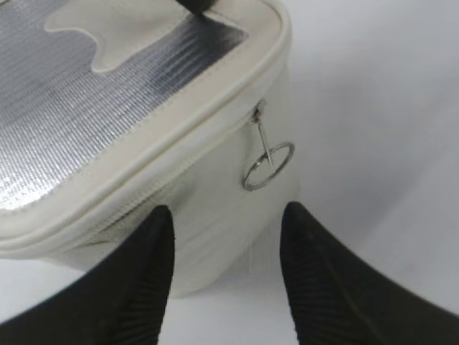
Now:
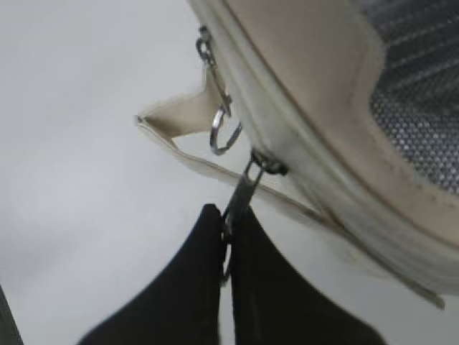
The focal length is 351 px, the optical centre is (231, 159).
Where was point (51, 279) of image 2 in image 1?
out of view
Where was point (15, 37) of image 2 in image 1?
out of view
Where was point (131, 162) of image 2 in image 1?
out of view
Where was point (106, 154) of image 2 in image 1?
out of view
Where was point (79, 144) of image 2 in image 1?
out of view
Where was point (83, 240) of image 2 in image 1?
out of view
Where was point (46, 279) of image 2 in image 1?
out of view
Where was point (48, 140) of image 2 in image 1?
out of view
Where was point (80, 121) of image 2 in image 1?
out of view
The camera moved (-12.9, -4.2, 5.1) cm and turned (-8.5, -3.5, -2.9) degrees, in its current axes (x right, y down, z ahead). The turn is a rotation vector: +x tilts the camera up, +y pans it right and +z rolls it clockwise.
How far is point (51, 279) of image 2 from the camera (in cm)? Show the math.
Same point in image 1: out of view, so can't triangulate
Estimated depth ≈ 25.9 cm
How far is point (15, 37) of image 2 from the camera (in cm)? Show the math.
Same point in image 1: out of view, so can't triangulate
Estimated depth ≈ 36.1 cm
